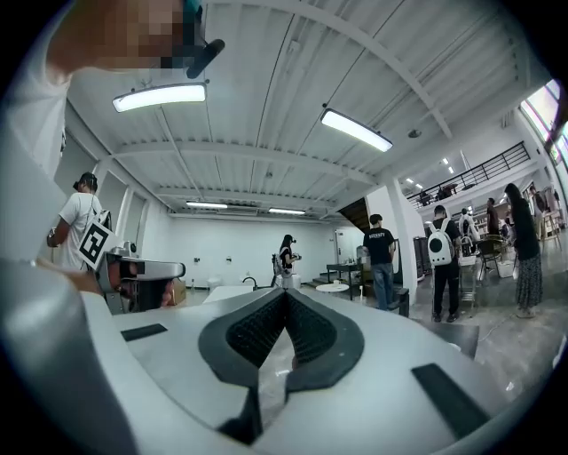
Operator: The spot at pixel [313, 146] and the spot at pixel [316, 174]: which one is nearer to the camera?
1: the spot at pixel [316, 174]
2: the spot at pixel [313, 146]
Robot: 2
Operator: How far does the spot at pixel [368, 288] sit from the spot at pixel [372, 268]?
1: 0.40 metres
2: 0.22 metres
3: 0.72 metres
4: 1.28 metres
Robot: 4
Operator: The spot at pixel [368, 288] is how far from the camera?
1: 12.27 metres
2: 5.93 metres
3: 2.86 metres
Robot: 3
Operator: Say the depth of the spot at pixel [301, 142].
1: 19.58 metres
2: 9.10 metres
3: 1.96 metres
4: 4.23 metres
Robot: 3
Operator: What depth does the camera see the spot at pixel [286, 207] at?
1: 4.56 metres
2: 17.69 metres
3: 8.99 metres
4: 2.32 metres
Robot: 1
Operator: For this image, determine the depth of the spot at pixel [341, 275].
1: 2.25 metres
2: 3.89 metres
Robot: 2
